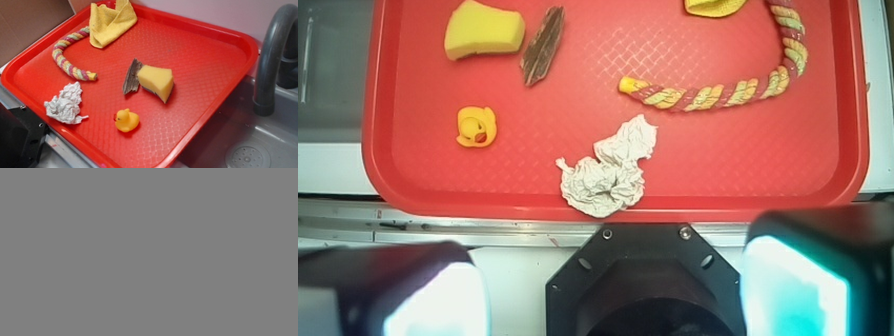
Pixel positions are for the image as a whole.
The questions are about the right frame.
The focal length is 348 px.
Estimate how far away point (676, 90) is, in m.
0.282
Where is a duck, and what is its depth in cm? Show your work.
Location: (478, 126)
Edge pixels: (458, 127), (496, 127)
Size in pixels = 496 - 458 = 38 px
True size: about 3.0 cm
Distance from the camera = focal length * true size / size in pixels = 348 * 3.0 / 38 = 27.5 cm
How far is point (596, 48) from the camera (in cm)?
29.3
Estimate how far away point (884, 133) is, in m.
0.297
